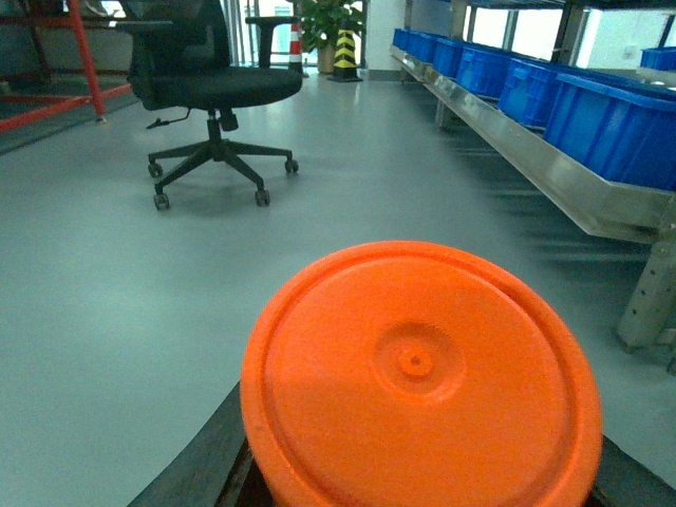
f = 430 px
What is the distance between the camera and the capacitor at (417,370)? Reply in plain English.
The z-distance from the camera to the capacitor at (417,370) is 63mm.
Please estimate how far the spot at (514,101) lies from the capacitor at (417,370). Reply in plain English.
From the spot at (514,101) to the capacitor at (417,370) it is 1480mm.
Tell me the distance between the camera and the spot at (295,470). Reply in plain English.
The z-distance from the camera to the spot at (295,470) is 59mm.
Tell me the distance between the camera and the spot at (514,101). Reply in plain English.
The estimated depth of the spot at (514,101) from the camera is 1340mm.
